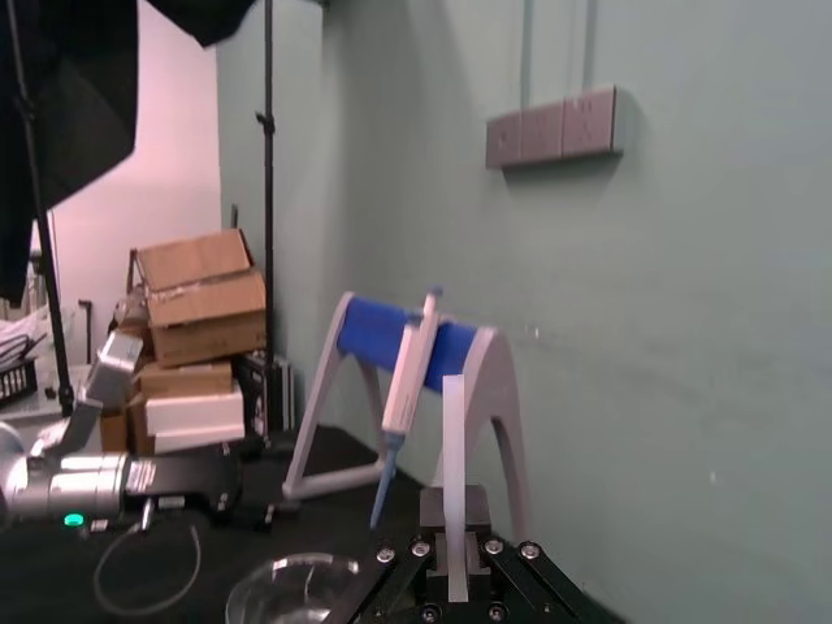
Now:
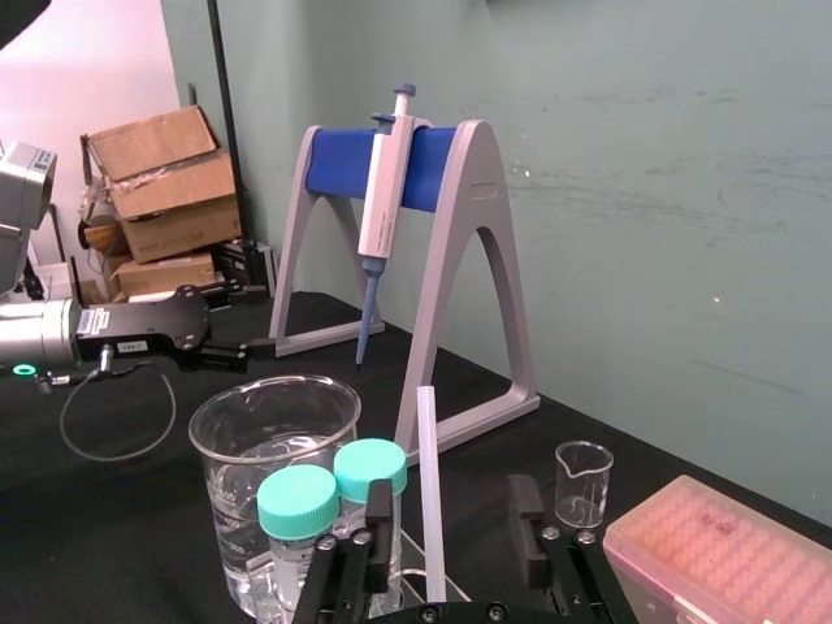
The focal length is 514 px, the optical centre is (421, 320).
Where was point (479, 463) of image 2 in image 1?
out of view
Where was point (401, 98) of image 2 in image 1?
[430, 297]
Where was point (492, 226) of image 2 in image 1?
[502, 418]
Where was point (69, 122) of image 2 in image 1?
[122, 230]
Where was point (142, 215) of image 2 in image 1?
[173, 323]
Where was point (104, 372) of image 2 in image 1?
[145, 529]
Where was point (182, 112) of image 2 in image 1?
[224, 234]
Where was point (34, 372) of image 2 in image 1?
[82, 523]
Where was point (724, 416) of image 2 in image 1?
[725, 593]
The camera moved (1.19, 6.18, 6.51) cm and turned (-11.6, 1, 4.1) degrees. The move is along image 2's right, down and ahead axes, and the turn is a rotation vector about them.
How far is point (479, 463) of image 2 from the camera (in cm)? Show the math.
In image 1: out of view, so can't triangulate
Depth by eye ≈ 43.8 cm
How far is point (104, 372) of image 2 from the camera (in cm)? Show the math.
In image 1: (145, 529)
Lens distortion: small
Corrected for the turn = (145, 529) rotated by (11.6, -1, -4.1) degrees = (162, 435)
Disparity in y = 435 - 372 = 63 px
Pixels from centre = 435 - 320 = 115 px
Depth = (focal length × move down - pixels from centre × move ahead) / disparity = (514 × 6.18 - 115 × 6.51) / 63 = (3176.52 - 748.65) / 63 = 2427.87 / 63 = 38.5 cm
